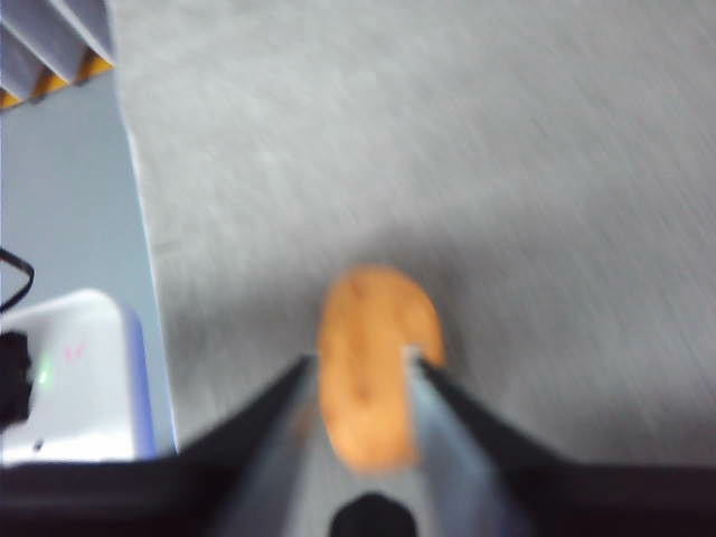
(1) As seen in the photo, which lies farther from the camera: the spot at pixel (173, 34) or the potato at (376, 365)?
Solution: the spot at pixel (173, 34)
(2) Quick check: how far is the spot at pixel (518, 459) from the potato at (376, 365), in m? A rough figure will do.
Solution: 0.14 m
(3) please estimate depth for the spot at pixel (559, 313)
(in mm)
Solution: 262 mm
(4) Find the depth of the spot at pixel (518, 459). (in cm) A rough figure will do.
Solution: 8 cm
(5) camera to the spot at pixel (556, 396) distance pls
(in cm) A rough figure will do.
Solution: 25 cm
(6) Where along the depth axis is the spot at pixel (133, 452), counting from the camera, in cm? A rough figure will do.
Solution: 28 cm
